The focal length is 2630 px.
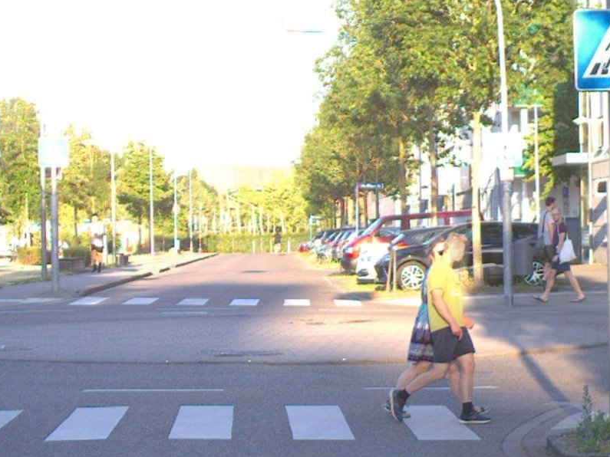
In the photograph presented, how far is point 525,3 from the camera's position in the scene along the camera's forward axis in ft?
175

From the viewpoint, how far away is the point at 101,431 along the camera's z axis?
2184 centimetres

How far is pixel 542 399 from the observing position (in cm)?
2607

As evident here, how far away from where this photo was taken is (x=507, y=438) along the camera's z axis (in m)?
21.4

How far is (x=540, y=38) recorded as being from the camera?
181 feet

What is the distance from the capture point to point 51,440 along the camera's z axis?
2109 centimetres
